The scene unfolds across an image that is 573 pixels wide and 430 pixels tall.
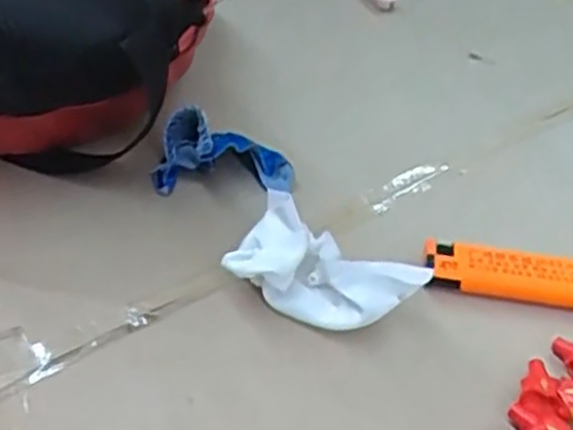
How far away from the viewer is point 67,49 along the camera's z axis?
13.48 inches

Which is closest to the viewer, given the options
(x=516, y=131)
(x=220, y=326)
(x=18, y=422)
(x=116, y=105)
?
(x=18, y=422)

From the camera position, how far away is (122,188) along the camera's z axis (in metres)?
0.409

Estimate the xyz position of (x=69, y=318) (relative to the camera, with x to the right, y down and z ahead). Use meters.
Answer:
(-0.095, 0.045, 0.343)

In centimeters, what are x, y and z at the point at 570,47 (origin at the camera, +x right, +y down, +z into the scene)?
(19.1, -11.3, 52.8)

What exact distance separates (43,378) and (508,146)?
0.273 metres

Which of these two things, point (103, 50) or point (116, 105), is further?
point (116, 105)

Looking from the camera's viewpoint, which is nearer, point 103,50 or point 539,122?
point 103,50

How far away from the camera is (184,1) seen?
1.253ft

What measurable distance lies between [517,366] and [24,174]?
0.266 m

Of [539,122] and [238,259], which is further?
[539,122]

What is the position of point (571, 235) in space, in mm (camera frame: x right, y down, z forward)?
(146, 10, 401)

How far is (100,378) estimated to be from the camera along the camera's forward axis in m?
0.323

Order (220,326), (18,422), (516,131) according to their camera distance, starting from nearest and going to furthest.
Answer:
(18,422)
(220,326)
(516,131)

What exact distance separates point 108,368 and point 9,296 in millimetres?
63

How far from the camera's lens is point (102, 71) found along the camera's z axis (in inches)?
14.30

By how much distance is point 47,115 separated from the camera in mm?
378

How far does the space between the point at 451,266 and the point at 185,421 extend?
0.448 feet

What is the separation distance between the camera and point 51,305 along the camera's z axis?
34.7 centimetres

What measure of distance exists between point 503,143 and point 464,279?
0.390 feet

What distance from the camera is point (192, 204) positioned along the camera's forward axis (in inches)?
15.69

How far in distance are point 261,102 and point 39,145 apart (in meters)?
0.176

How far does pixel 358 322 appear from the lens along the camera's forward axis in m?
0.329
